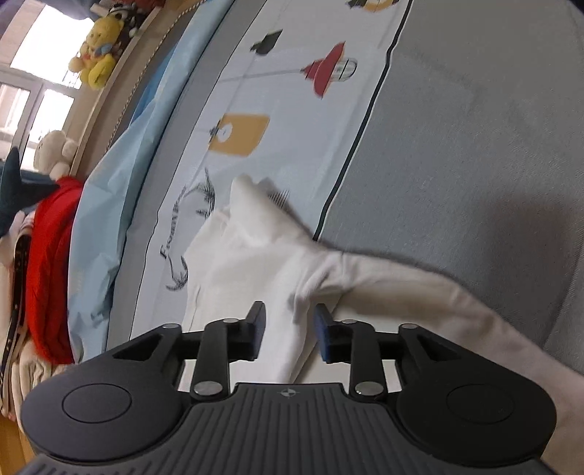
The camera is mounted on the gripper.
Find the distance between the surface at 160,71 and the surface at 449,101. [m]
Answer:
0.845 m
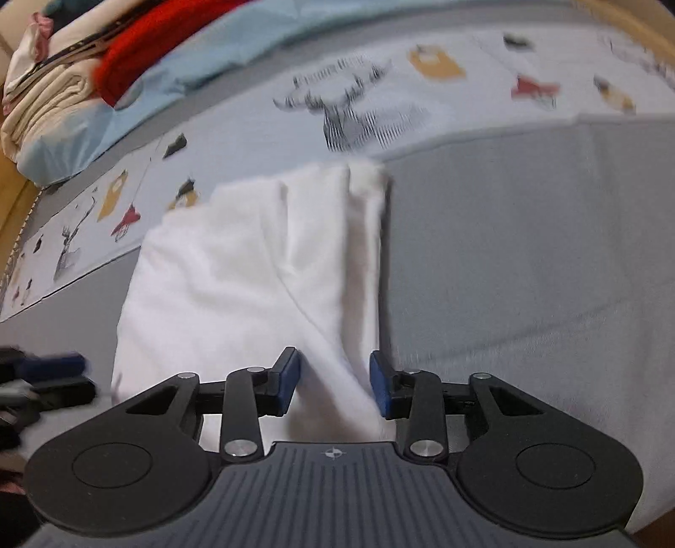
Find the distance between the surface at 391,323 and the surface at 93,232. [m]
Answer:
0.555 m
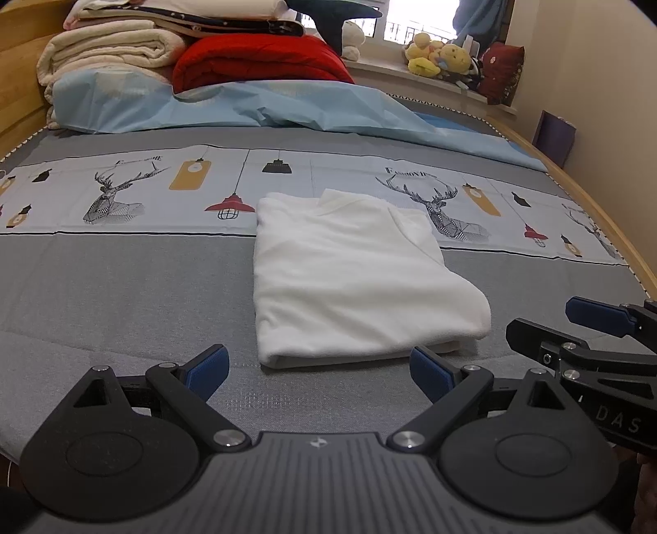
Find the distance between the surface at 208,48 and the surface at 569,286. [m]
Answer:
1.066 m
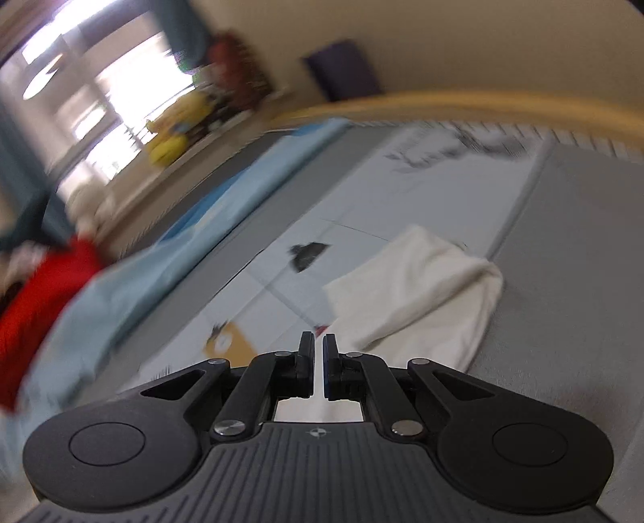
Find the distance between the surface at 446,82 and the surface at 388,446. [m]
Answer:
1.020 m
